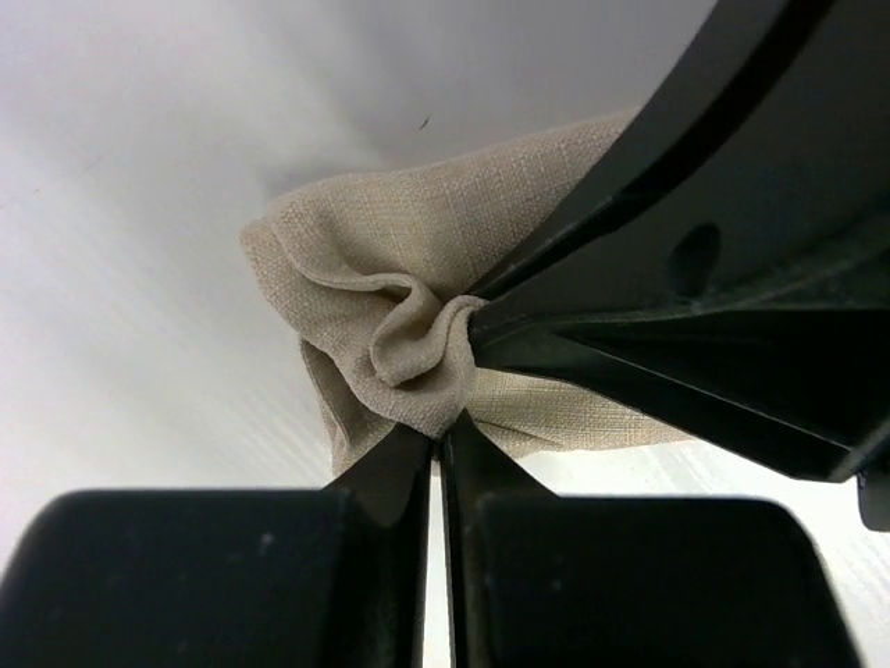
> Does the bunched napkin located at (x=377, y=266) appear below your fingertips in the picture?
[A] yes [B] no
B
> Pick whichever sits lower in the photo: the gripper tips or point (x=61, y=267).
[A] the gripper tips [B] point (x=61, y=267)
A
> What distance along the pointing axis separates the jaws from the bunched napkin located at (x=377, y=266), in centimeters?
1.1 cm.
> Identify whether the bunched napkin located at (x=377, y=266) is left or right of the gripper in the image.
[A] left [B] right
A
